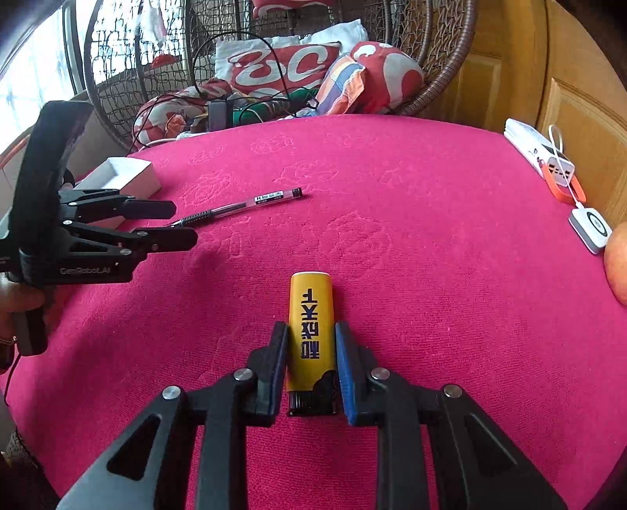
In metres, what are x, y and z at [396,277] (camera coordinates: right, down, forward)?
(0.054, 0.008, 0.145)

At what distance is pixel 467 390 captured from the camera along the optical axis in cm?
9.4

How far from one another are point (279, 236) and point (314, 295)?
0.236 ft

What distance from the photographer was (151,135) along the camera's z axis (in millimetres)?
408

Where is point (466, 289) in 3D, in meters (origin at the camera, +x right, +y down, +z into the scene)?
(0.099, 0.016, 0.131)

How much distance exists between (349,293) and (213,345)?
3.47 inches

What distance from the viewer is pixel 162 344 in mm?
133

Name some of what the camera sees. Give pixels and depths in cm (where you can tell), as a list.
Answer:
- wicker chair (439, 59)
- yellow lighter (309, 298): 12.3 cm

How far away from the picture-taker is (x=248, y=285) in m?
0.155

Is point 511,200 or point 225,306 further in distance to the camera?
point 511,200

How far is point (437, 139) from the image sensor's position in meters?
0.262

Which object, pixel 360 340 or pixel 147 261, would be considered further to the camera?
pixel 147 261

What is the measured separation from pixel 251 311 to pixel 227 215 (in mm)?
104

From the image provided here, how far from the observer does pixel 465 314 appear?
12.1 centimetres

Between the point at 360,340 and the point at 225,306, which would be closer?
the point at 360,340

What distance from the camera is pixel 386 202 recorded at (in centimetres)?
19.1

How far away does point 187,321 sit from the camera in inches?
5.64

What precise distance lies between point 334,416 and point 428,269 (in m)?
0.106
